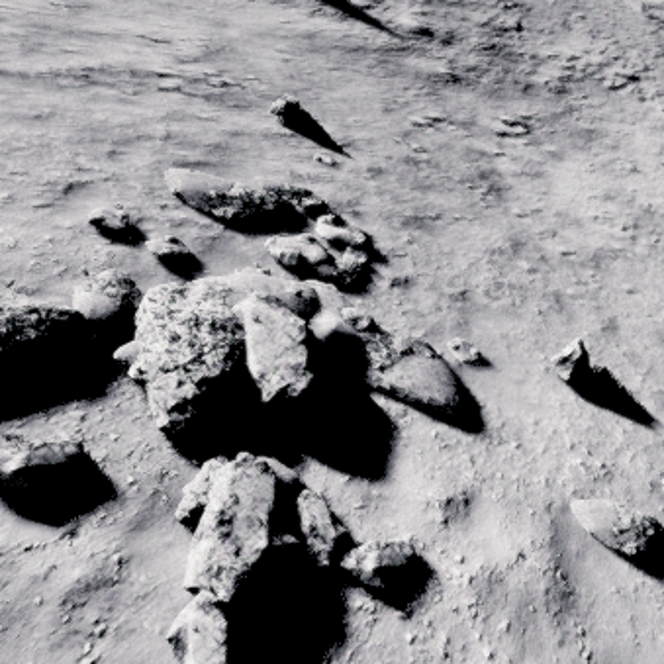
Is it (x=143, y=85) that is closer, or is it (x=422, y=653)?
(x=422, y=653)

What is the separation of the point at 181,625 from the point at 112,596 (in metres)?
0.61

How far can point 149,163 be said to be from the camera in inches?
420

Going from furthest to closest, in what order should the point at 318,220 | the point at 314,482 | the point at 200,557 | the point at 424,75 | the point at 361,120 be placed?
the point at 424,75 → the point at 361,120 → the point at 318,220 → the point at 314,482 → the point at 200,557

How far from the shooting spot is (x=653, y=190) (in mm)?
17643

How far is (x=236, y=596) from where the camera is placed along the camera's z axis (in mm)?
5546

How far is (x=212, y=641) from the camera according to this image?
5.05 metres

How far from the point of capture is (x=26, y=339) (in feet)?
22.0

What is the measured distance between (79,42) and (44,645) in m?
12.7

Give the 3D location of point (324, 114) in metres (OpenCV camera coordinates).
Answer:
(-0.15, -5.36, 14.90)

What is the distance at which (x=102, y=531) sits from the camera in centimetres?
570

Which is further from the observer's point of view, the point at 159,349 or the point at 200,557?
the point at 159,349

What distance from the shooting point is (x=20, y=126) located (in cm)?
1040

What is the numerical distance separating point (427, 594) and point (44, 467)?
3.47 meters

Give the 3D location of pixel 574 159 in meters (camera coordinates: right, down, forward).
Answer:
(7.45, -5.30, 17.80)

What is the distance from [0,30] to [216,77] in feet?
13.8

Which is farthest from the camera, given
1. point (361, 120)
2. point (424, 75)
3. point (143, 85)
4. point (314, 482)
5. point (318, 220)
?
point (424, 75)

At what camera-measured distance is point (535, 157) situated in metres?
17.1

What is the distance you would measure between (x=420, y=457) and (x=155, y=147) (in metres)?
7.29

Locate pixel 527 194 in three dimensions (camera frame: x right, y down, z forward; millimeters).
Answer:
(4998, -3518, 15059)

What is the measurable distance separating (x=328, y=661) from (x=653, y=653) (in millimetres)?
3227

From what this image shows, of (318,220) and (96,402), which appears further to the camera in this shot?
(318,220)

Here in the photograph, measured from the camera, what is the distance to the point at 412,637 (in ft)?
18.5
